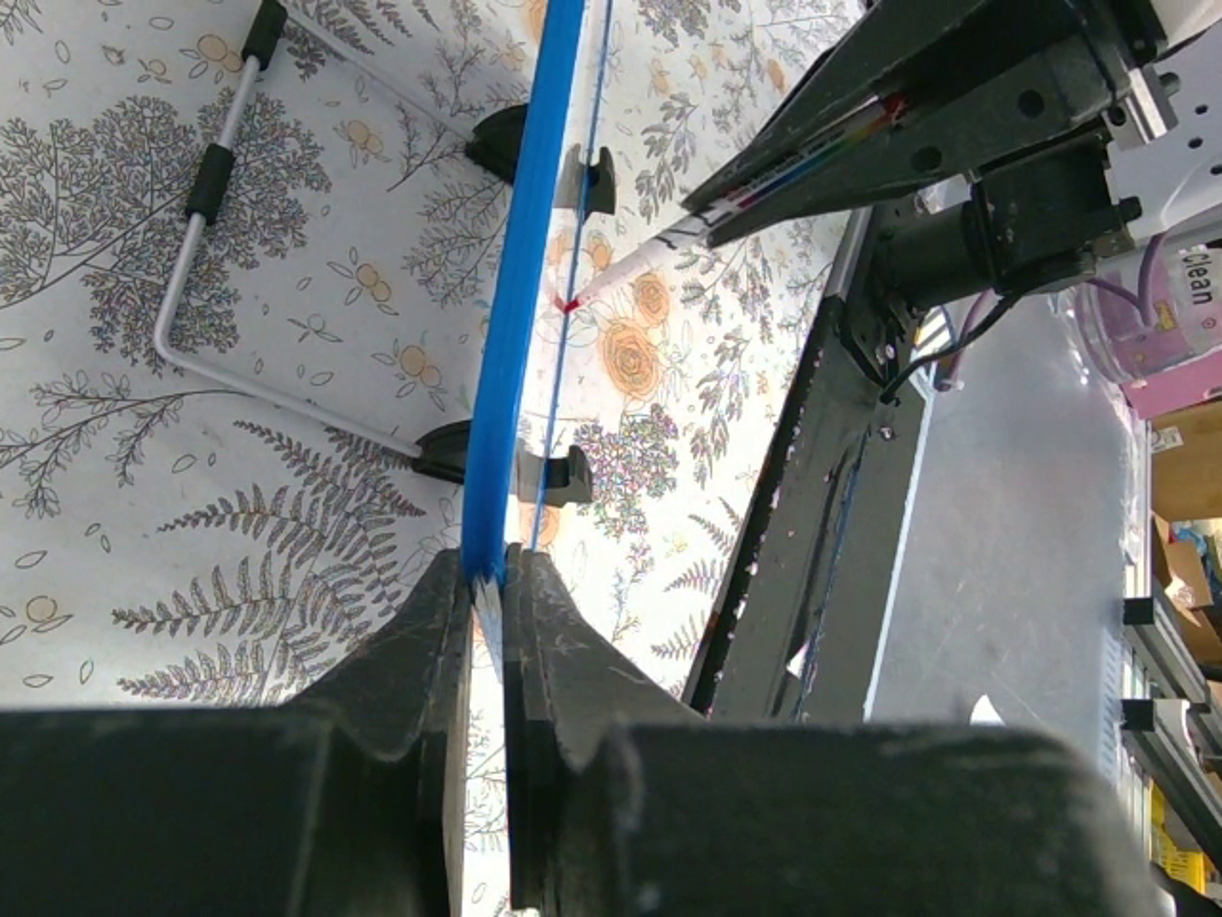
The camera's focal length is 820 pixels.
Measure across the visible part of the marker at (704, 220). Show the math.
Physical size ≈ 16.2 cm
Edge pixels: (564, 307), (901, 100)
Apparent size = sqrt((901 - 564)^2 + (307 - 100)^2) = 395 px
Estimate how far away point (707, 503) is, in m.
0.422
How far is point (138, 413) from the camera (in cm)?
25.3
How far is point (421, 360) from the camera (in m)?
0.325
